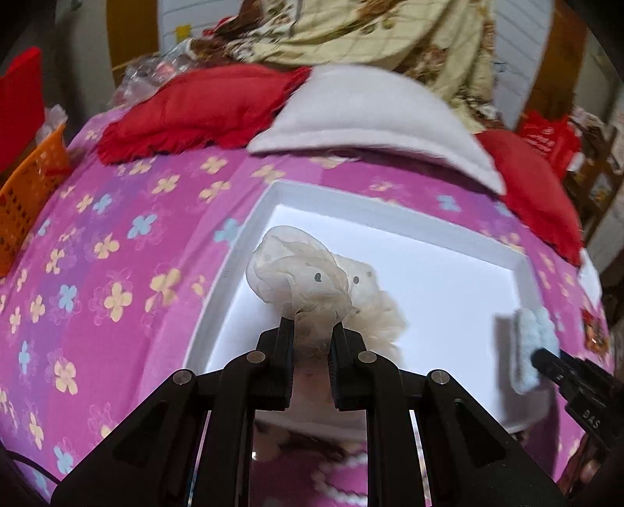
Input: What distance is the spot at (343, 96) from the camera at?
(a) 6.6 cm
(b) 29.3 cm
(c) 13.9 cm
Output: b
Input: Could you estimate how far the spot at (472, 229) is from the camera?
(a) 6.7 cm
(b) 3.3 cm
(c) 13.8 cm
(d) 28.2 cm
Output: d
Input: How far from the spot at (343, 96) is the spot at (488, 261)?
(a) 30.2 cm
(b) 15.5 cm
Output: a
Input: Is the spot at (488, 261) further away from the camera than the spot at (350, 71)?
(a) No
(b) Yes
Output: a
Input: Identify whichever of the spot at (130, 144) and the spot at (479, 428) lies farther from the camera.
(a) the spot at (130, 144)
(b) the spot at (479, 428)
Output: a
